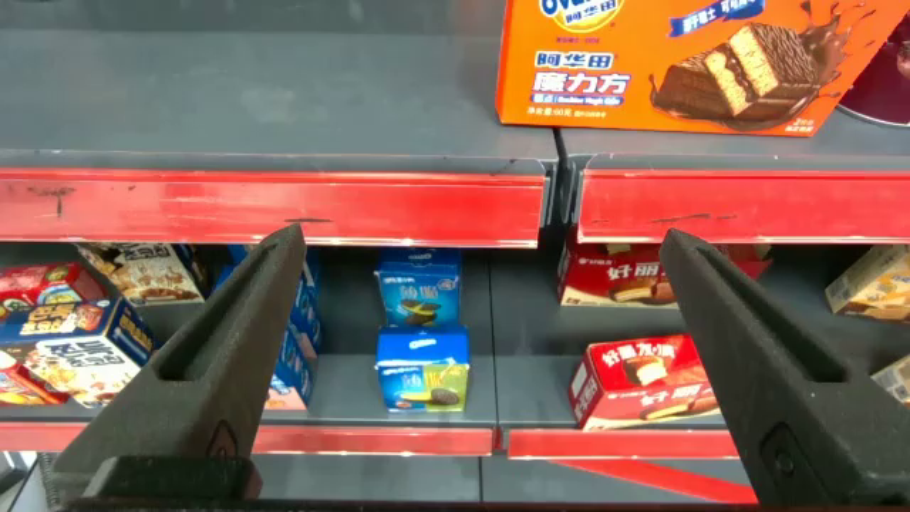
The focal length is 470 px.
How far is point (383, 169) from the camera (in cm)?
24.4
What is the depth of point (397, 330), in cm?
50.2
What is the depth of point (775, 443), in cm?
7.9
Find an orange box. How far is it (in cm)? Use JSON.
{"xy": [668, 64], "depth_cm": 22.6}
